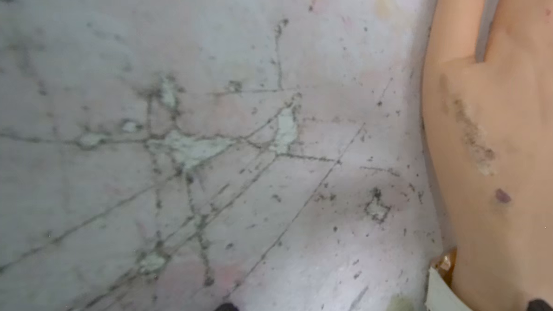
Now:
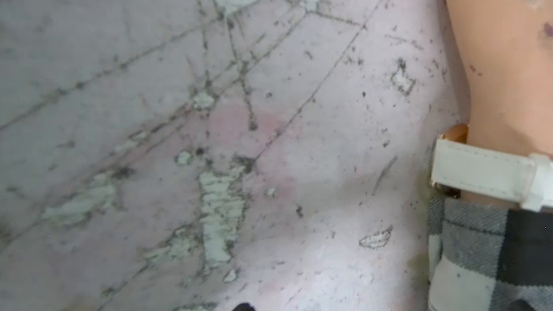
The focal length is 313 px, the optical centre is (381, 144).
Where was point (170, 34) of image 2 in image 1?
[117, 199]
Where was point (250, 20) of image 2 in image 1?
[212, 172]
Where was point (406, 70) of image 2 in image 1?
[381, 199]
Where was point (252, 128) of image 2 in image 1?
[208, 283]
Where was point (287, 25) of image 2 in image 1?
[254, 171]
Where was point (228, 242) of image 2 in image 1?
out of view
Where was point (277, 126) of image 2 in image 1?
[237, 276]
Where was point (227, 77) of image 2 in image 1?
[181, 235]
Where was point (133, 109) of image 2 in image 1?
[65, 286]
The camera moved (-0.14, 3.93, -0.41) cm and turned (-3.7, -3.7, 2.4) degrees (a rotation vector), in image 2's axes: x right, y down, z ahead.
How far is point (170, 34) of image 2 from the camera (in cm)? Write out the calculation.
Same point in image 1: (117, 199)
Lens distortion: small, but non-square pixels can throw off triangulation
Depth by eye ≈ 8.8 cm
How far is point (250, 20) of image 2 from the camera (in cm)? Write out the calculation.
Same point in image 1: (212, 172)
Lens distortion: small, but non-square pixels can throw off triangulation
Depth by eye ≈ 9.7 cm
